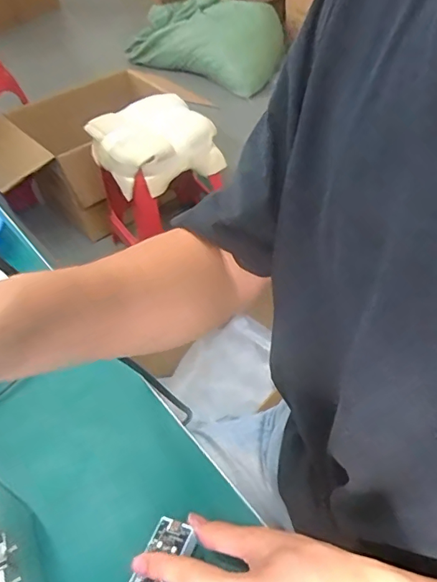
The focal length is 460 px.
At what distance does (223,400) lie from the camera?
1154 millimetres

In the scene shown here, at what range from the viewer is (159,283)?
31.4 centimetres

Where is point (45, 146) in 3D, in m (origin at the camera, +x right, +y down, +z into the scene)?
(-0.544, -0.465, 1.575)

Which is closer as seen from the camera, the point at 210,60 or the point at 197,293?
the point at 197,293

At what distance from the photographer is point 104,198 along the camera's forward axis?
165.1 cm

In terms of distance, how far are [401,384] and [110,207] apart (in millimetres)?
1478

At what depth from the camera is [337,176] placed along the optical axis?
0.27m

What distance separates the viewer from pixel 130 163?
1280 mm

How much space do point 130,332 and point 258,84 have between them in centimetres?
247.2

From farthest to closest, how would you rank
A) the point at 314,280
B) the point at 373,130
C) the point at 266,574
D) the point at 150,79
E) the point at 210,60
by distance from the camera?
the point at 210,60
the point at 150,79
the point at 314,280
the point at 266,574
the point at 373,130

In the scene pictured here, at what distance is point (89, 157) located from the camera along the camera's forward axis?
5.133 feet

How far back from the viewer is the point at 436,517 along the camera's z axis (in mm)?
267

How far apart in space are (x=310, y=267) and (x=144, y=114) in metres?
1.15

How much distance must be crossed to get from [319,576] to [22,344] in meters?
0.22

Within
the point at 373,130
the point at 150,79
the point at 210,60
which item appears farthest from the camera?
the point at 210,60

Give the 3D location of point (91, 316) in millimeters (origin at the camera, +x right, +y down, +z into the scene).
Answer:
(-68, 14, 268)

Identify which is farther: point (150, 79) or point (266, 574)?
point (150, 79)

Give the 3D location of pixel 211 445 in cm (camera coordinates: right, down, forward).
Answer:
(-0.6, 19.2, 57.6)

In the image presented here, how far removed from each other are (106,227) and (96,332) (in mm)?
1532

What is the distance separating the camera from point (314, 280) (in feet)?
1.08

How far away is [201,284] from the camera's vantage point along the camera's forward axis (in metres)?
0.35

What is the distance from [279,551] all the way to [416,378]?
14.6 cm

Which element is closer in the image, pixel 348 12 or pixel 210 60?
pixel 348 12
